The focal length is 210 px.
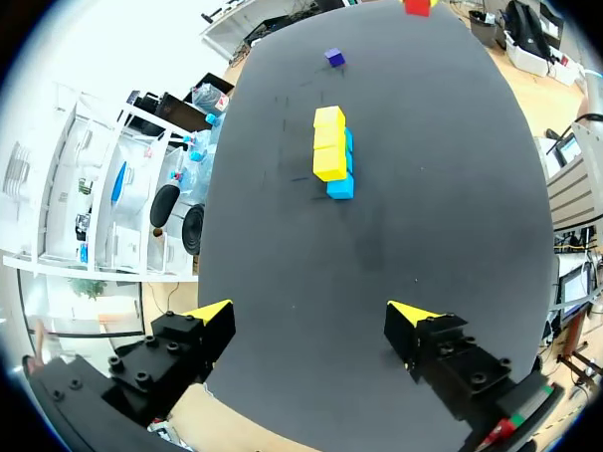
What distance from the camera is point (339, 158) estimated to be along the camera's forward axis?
0.734 feet

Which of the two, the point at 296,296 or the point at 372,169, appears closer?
the point at 372,169

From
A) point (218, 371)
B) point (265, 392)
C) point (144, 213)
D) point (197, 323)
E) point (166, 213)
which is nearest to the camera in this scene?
point (197, 323)

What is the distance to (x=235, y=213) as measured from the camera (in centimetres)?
41.0

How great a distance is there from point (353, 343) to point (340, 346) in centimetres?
2.1

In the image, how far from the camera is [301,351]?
295 mm

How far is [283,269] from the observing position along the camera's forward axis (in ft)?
1.10

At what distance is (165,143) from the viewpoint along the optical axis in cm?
122.6

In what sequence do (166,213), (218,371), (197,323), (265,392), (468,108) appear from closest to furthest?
(197,323) → (468,108) → (265,392) → (218,371) → (166,213)

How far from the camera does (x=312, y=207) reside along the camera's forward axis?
1.068ft

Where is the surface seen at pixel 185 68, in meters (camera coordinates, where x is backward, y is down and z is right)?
(-1.629, -1.825, -1.364)

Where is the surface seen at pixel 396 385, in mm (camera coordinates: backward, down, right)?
(-213, 231, 135)

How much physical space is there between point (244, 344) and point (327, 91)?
0.53 m

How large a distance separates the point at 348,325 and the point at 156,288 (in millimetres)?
2621

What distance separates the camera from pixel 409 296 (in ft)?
0.77

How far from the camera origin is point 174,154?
4.704 ft

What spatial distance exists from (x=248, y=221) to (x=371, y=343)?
0.30m

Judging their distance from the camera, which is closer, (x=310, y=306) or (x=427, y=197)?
(x=427, y=197)

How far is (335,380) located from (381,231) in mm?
241

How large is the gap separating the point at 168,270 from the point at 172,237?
10.08 inches

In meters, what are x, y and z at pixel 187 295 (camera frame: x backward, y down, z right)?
(-1.669, 0.639, -1.065)

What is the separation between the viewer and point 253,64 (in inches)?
20.24
